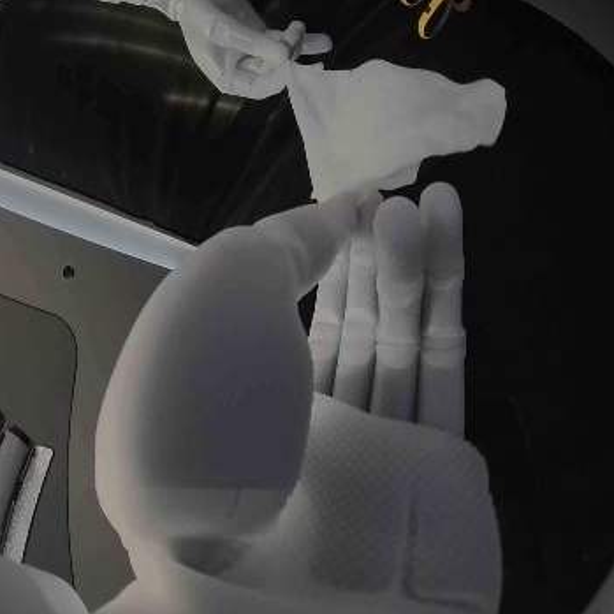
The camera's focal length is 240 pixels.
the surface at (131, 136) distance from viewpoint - 90 centimetres.
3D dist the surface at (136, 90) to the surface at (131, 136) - 22 centimetres.
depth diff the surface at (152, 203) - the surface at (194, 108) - 35 centimetres.
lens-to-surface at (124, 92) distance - 72 centimetres.
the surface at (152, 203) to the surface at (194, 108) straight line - 62 centimetres.
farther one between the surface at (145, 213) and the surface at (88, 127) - The surface at (145, 213).
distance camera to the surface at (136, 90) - 74 centimetres.
